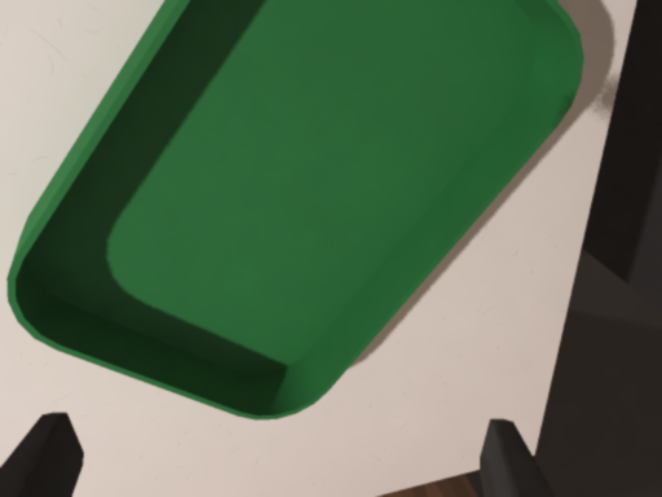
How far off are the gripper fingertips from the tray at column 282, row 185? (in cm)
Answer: 25.9 cm
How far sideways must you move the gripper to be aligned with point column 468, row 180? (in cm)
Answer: 9.1 cm to the right
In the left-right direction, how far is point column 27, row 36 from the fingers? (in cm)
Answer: 13.8 cm to the left
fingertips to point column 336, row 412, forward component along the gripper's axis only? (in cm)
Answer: 22.7 cm
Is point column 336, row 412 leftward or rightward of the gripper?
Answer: Right
